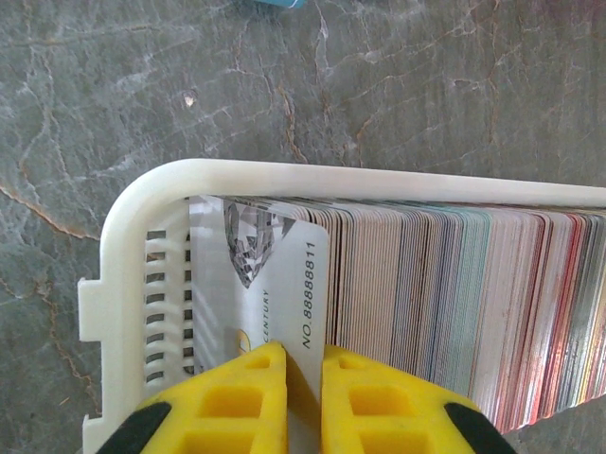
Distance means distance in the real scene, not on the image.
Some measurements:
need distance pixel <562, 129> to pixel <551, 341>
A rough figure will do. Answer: Approximately 5 inches.
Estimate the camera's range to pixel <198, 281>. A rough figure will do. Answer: Its depth is about 5 inches.
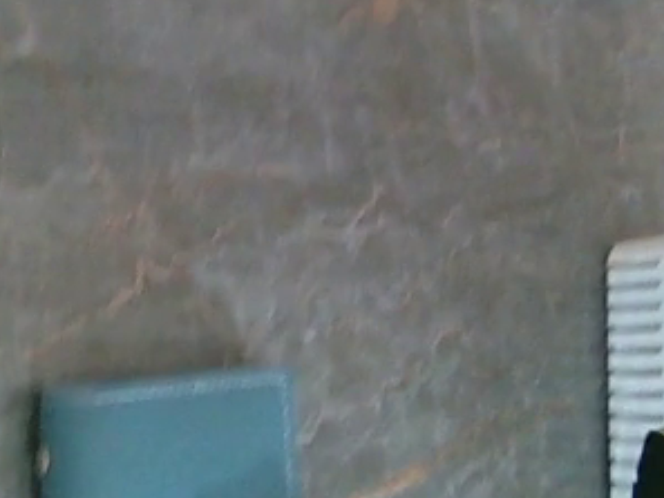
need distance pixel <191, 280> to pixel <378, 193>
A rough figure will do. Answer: Approximately 4 inches.
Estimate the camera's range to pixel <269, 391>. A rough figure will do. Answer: Its depth is about 10 inches.
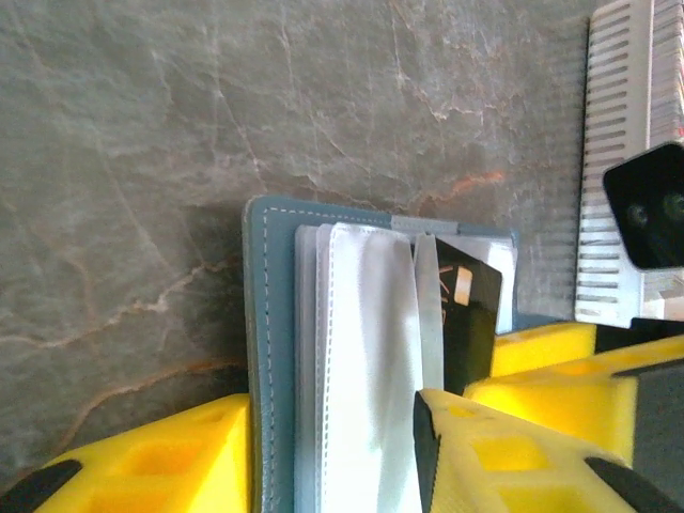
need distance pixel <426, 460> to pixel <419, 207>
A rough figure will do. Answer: Approximately 4 inches.
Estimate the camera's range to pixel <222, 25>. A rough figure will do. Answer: Its depth is about 4 inches.
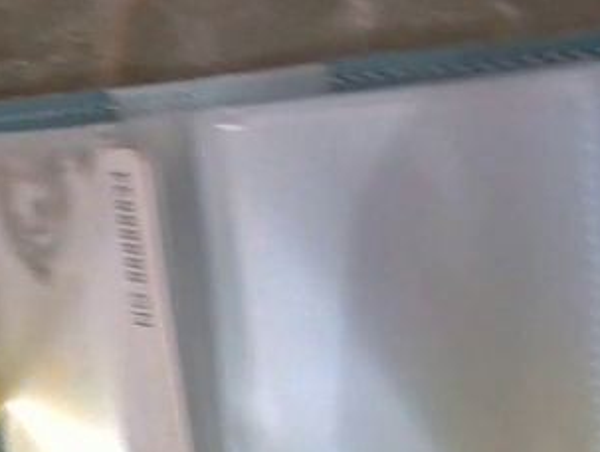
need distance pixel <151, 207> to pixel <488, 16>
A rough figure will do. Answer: Approximately 2 inches.
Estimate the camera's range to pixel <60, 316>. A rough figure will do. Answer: Its depth is about 6 inches.
